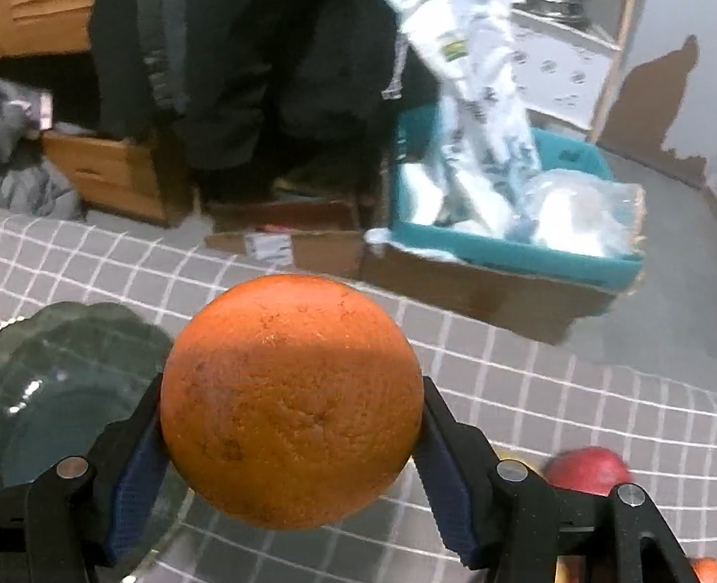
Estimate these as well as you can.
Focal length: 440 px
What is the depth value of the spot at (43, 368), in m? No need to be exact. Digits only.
0.29
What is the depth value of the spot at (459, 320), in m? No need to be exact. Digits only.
0.36
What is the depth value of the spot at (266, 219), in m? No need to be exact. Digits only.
0.78
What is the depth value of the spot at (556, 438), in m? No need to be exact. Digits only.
0.33
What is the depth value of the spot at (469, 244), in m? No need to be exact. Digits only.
0.49
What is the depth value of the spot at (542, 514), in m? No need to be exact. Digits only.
0.06
